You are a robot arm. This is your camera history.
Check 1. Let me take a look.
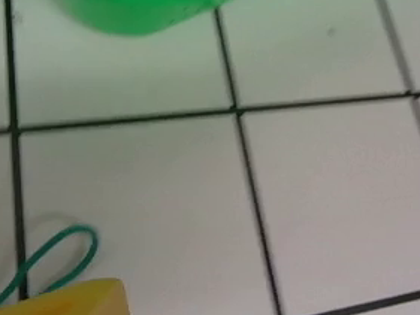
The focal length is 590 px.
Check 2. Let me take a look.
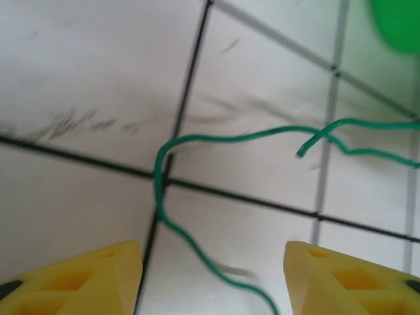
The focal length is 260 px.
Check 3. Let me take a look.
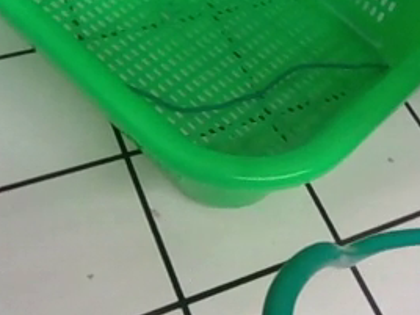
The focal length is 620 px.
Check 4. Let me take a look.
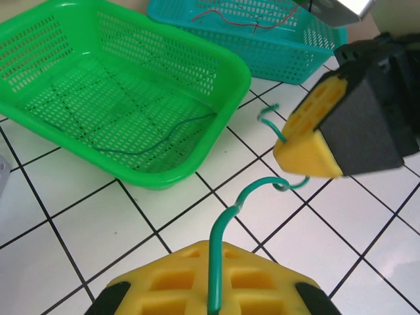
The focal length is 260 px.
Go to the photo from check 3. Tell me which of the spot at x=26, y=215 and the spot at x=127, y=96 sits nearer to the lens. The spot at x=127, y=96.
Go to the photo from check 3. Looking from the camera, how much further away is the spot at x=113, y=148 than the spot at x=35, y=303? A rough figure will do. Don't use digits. Fifty-five millimetres.
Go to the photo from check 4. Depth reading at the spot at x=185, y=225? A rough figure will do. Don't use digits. Three hundred fifty-two millimetres.
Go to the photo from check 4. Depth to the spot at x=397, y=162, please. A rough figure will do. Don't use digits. One hundred forty-seven millimetres.
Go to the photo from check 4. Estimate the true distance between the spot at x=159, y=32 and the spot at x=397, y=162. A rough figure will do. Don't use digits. Four hundred one millimetres.
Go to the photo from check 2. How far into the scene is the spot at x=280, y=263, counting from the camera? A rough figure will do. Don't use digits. One hundred forty-five millimetres.
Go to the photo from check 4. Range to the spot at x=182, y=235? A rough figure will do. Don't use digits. Three hundred forty-five millimetres.
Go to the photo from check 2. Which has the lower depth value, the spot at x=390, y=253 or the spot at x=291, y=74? The spot at x=291, y=74.
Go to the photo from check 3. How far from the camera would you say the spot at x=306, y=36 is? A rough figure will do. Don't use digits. Four hundred fifty-three millimetres.
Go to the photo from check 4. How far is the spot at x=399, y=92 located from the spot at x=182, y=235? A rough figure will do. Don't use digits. Two hundred eighty-three millimetres.
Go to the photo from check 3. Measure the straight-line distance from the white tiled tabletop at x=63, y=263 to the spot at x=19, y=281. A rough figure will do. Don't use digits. Twenty-four millimetres.
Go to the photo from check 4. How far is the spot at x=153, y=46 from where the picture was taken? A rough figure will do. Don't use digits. Four hundred fifty-three millimetres.
